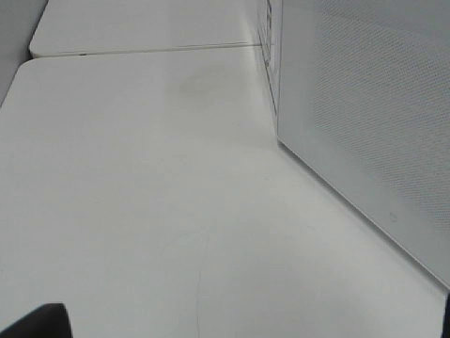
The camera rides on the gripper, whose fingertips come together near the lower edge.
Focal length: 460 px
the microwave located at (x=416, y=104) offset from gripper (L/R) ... right: 0.13 m
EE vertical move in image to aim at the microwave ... up
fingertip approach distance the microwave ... 0.26 m
